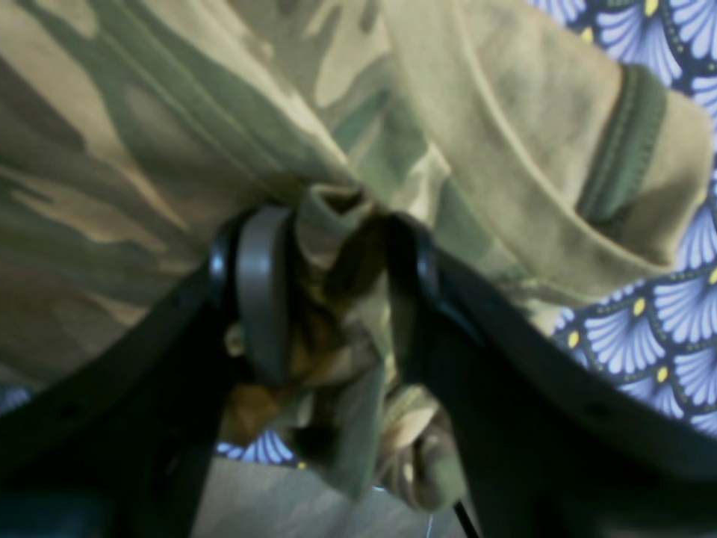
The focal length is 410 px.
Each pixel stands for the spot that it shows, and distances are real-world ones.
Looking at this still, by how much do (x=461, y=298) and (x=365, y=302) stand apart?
2.9 centimetres

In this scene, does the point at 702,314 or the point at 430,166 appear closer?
the point at 430,166

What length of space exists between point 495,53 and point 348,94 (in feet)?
0.121

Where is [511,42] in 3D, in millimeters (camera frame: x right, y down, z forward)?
(37, -54, 100)

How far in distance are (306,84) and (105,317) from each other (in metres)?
0.081

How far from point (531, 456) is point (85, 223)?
0.345ft

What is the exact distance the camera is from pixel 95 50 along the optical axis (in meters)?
0.081

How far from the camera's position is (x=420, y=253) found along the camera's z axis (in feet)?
0.272

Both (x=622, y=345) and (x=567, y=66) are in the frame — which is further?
(x=622, y=345)

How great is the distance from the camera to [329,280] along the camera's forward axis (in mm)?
97

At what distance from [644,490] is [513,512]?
2.9cm

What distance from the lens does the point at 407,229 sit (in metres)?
0.087

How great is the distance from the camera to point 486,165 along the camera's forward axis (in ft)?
0.313

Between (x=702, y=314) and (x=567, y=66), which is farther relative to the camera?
(x=702, y=314)

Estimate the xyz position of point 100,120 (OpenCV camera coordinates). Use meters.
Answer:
(-0.055, -0.032, 0.084)

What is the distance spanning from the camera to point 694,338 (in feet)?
0.562

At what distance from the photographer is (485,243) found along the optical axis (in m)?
0.103

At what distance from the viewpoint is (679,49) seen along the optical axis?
13.1cm

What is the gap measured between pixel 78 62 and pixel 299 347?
77mm

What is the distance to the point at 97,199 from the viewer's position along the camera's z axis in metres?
0.093

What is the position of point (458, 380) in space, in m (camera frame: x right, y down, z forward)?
(0.019, 0.022, 0.080)
